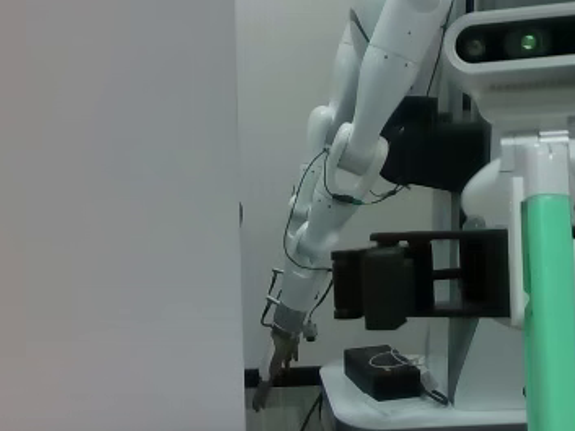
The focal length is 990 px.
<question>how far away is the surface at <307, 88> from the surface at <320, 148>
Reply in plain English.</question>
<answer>0.51 m</answer>
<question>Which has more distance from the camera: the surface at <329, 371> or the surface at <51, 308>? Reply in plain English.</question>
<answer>The surface at <329, 371> is the farther one.</answer>
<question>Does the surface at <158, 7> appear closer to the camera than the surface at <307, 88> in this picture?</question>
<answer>Yes</answer>
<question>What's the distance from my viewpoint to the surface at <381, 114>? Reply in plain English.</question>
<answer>Maybe 1.77 m.</answer>
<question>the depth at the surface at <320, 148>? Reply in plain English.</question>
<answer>Around 1.93 m.</answer>
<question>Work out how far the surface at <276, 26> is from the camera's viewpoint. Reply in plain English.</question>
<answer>Its depth is about 2.38 m.</answer>
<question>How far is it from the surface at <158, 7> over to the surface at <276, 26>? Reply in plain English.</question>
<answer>The distance is about 1.76 m.</answer>
